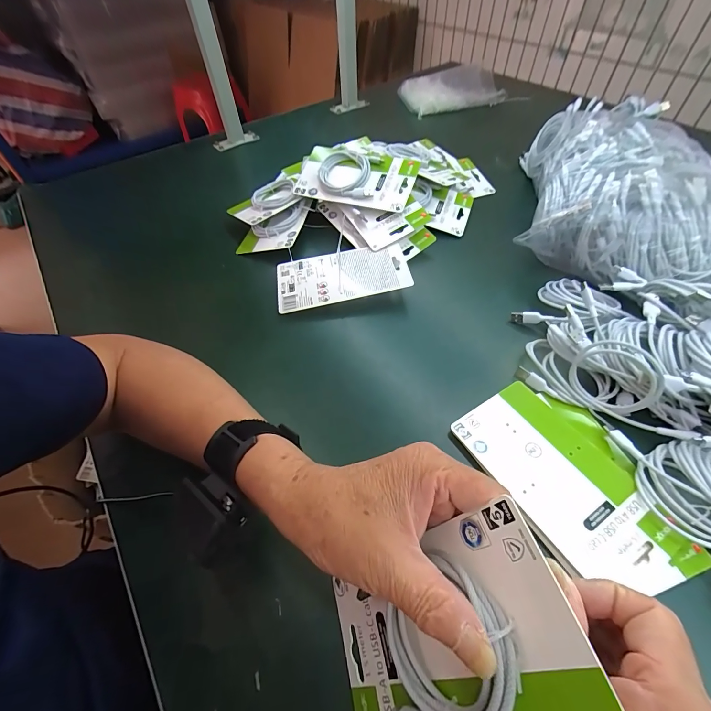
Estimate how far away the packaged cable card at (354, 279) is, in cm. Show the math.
Endpoints: (277, 289), (407, 262)
Actual size ≈ 18.5 cm
Size in pixels = √((407 − 277)² + (289 − 262)²) = 133 px
Focal length ≈ 350 px
Depth = focal length × actual size ÷ size in pixels = 350 × 18.5 ÷ 133 = 48.7 cm
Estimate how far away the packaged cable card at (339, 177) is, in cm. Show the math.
Endpoints: (301, 167), (413, 186)
Actual size ≈ 17.9 cm
Size in pixels = √((413 − 301)² + (186 − 167)²) = 114 px
Depth = focal length × actual size ÷ size in pixels = 350 × 17.9 ÷ 114 = 55.0 cm
